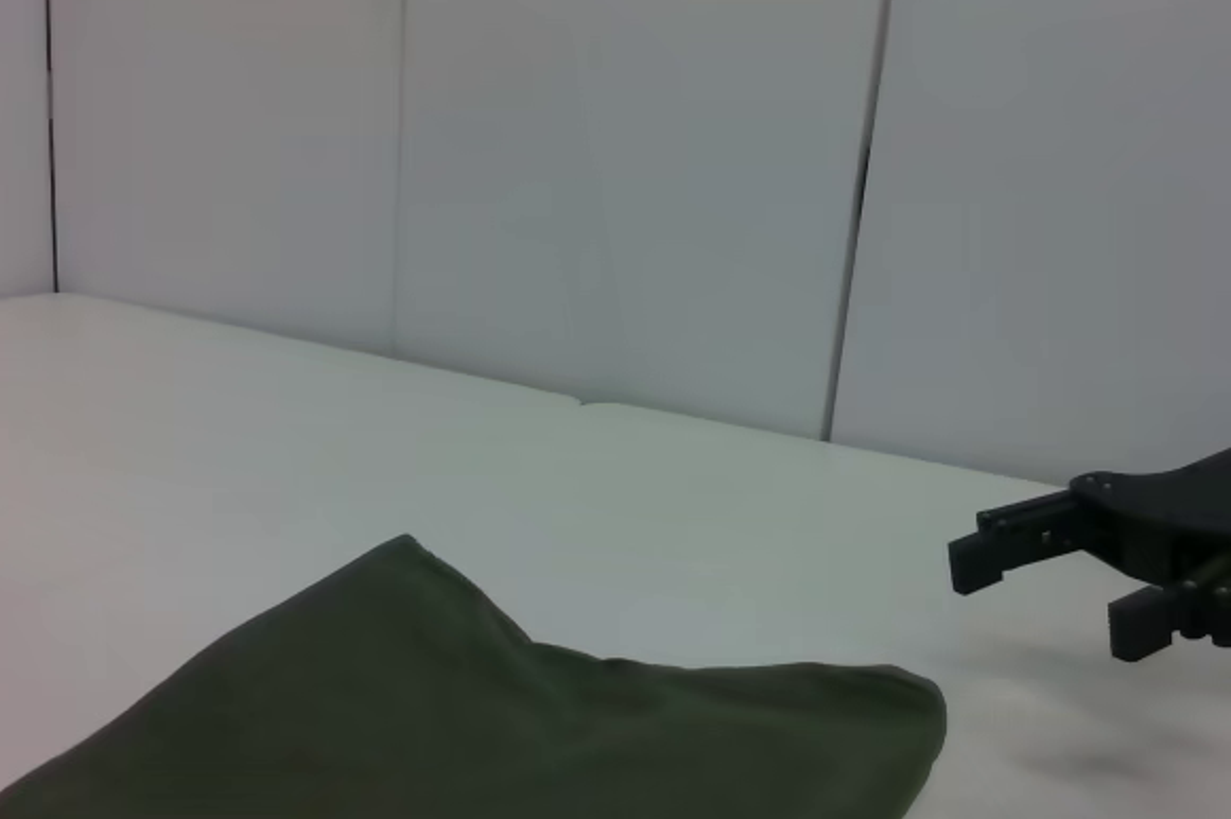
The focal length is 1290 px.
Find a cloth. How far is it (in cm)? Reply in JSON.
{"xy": [374, 771], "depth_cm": 41.9}
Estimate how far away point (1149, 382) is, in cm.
77.9
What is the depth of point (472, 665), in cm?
49.5
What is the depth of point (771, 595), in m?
0.594
